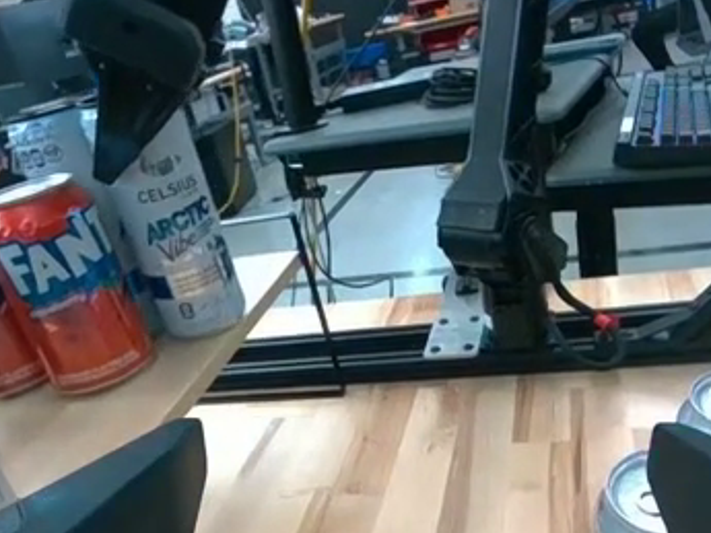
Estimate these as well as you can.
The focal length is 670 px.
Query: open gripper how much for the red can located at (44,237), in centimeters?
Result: 6.1
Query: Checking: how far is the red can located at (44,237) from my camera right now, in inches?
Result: 14.1
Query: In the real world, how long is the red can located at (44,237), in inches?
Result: 4.9
